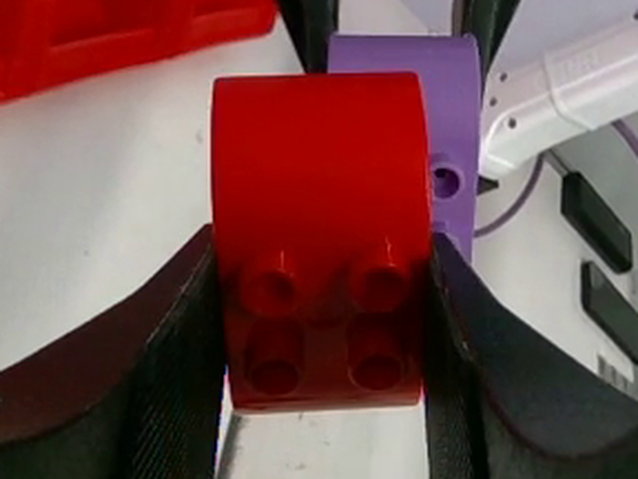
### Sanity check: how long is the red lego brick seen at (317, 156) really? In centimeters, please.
Approximately 5.2 cm.

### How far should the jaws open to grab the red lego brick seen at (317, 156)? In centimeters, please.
Approximately 3.2 cm.

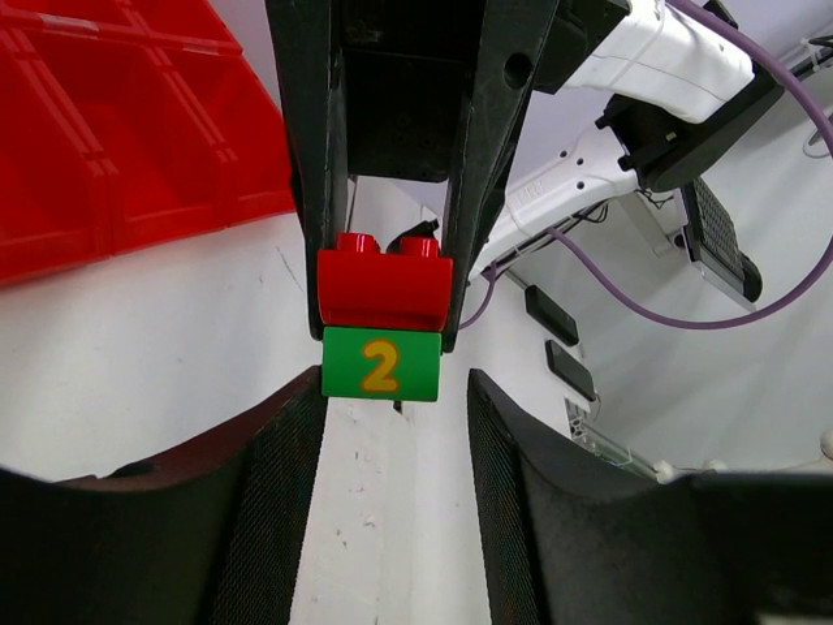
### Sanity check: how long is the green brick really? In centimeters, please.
Approximately 3.1 cm.

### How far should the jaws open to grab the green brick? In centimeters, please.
Approximately 1.9 cm.

